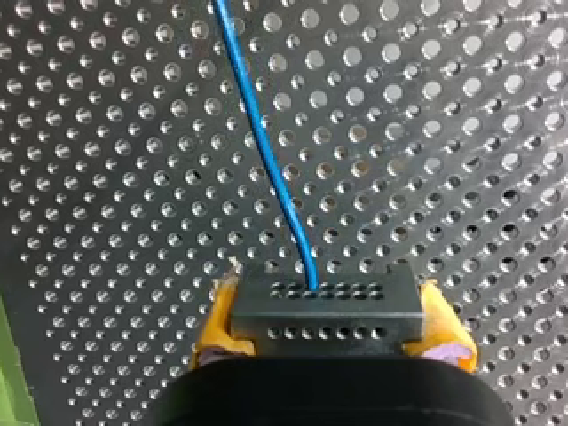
Which of these is closer to the viewer: the surface at (141, 325) or the surface at (165, 126)? Reply in plain English.

The surface at (165, 126) sits closer.

The surface at (354, 137) from the surface at (560, 105), distance? Reply in plain English.

Best guess: 10.5cm.

Estimate the distance that separates the surface at (165, 126) and the surface at (302, 54). Reply in plain English.

About 9.2cm, straight-line.

From the camera, how far is the surface at (512, 244)? Reply in plain English.

29.3cm from the camera.

Quick one: depth of the surface at (354, 137)? Reply in plain English.

The surface at (354, 137) sits about 29.4cm away.

distance camera the surface at (361, 82)
Reply in plain English.

28.1cm, roughly.

Tell me the distance between the surface at (361, 82) and the surface at (512, 244). Reply in plain English.

About 12.3cm.

Quick one: depth of the surface at (302, 54)? Reply in plain English.

Estimated at 28.3cm.

